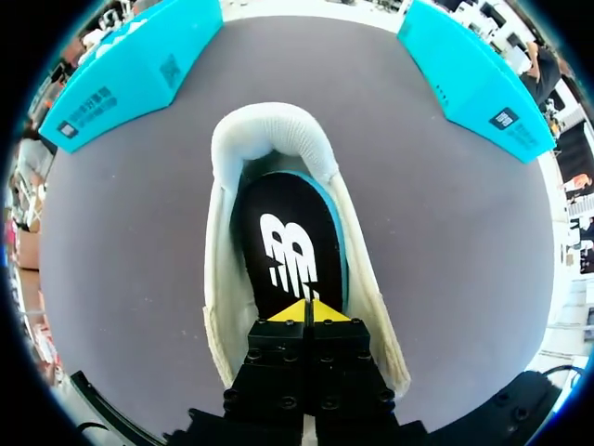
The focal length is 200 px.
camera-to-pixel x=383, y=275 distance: 17.2 centimetres.
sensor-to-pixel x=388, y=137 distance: 19.6 centimetres.
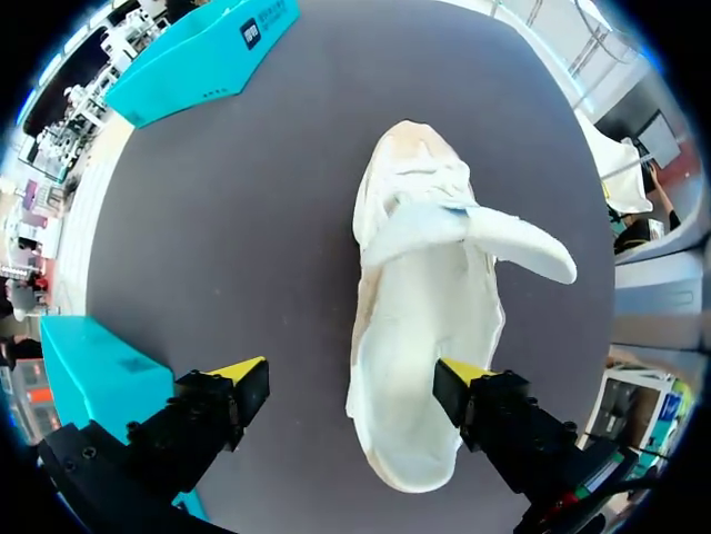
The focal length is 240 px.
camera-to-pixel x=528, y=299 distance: 20.8 centimetres.
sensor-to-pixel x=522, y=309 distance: 20.7 centimetres.
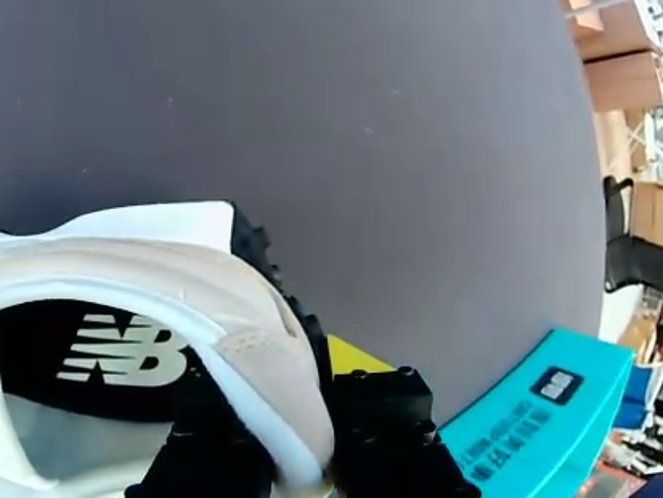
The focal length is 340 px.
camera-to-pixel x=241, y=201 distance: 20.9 centimetres.
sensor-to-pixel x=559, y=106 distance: 36.7 centimetres.
